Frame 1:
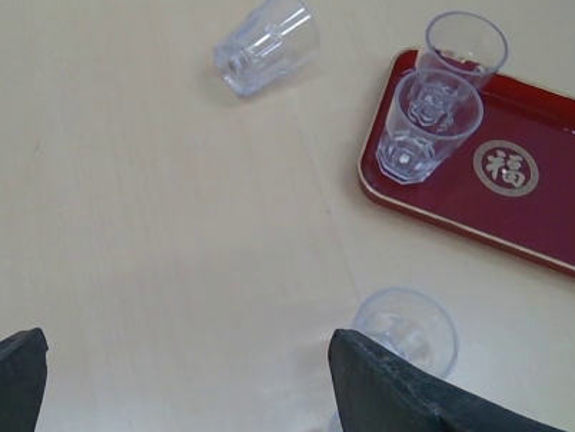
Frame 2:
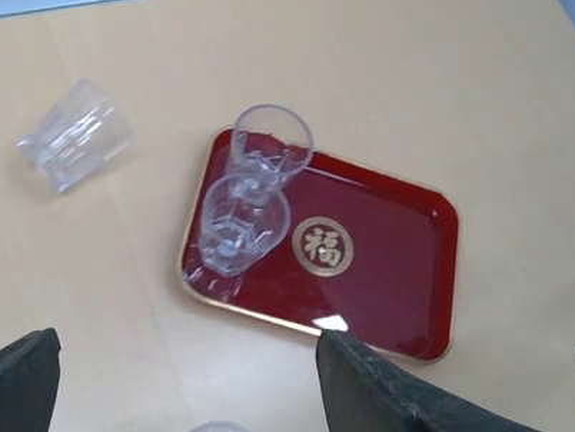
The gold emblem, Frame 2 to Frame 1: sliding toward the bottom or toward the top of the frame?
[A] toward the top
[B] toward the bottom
A
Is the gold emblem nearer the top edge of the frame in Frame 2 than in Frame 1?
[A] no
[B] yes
A
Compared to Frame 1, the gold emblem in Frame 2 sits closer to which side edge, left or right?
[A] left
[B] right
A
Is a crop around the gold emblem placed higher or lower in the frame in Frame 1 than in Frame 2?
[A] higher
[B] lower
A
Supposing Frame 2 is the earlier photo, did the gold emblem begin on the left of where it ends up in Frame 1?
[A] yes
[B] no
A
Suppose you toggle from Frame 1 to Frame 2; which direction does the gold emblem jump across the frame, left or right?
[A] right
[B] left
B
